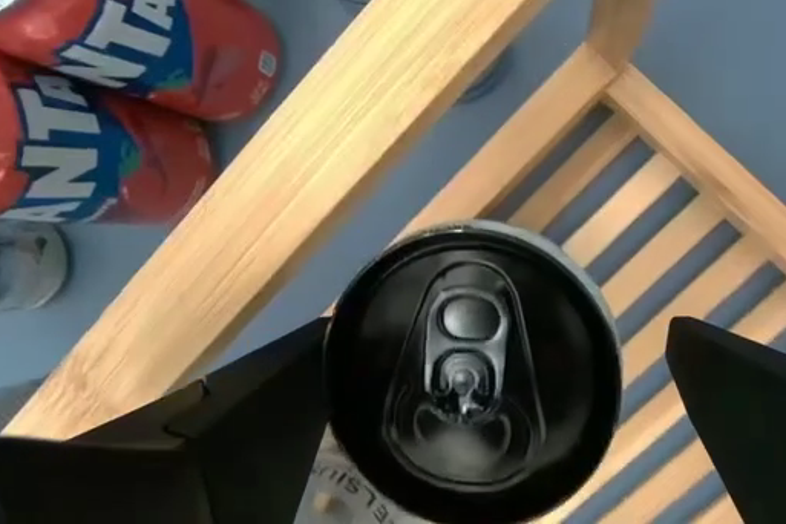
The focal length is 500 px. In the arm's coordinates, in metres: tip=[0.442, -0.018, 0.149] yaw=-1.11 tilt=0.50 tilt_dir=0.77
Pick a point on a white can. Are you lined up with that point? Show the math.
White can: at (471, 374)
Going straight down, the gripper lands at: (505, 338)
Offset right in the image ≈ -0.004 m
Offset up in the image ≈ -0.005 m
Image right, in the arm's axes = (cos(yaw), sin(yaw)) = (cos(-1.11), sin(-1.11)) = (0.445, -0.896)
Image up, in the arm's axes = (-sin(yaw), cos(yaw)) = (0.896, 0.445)
Move = offset right × image right + offset up × image up = -0.004 × (0.445, -0.896) + (-0.005) × (0.896, 0.445) = (-0.006, 0.001) m
Target = tip + move = (0.442, -0.018) + (-0.006, 0.001) = (0.436, -0.017) m
Length of the move = √((-0.006)² + 0.001²) = 0.006 m
Lined up (within 0.02 m)? 0.006 < 0.02, so yes
